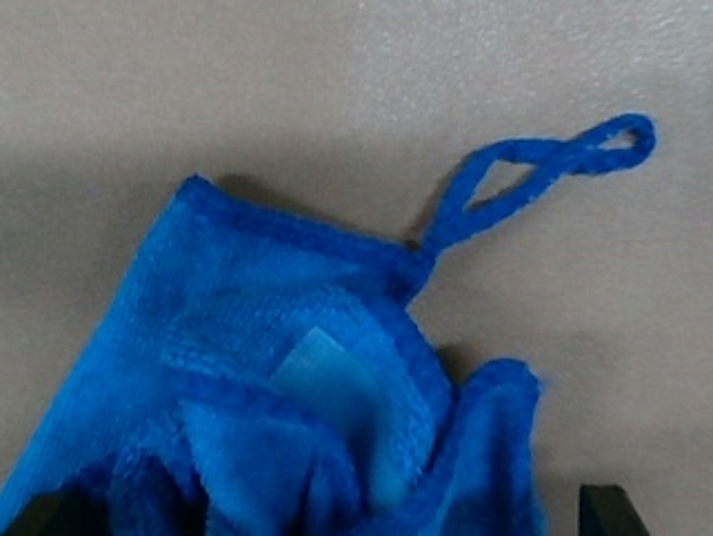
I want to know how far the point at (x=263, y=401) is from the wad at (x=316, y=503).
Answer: 1.8 centimetres
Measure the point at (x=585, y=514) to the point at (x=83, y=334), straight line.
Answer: 9.5 centimetres
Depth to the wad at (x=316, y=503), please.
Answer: 14.0 centimetres
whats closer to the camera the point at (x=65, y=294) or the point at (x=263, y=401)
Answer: the point at (x=263, y=401)
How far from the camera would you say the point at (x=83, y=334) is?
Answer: 16.4 centimetres
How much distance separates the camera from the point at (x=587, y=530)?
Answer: 14.6 centimetres
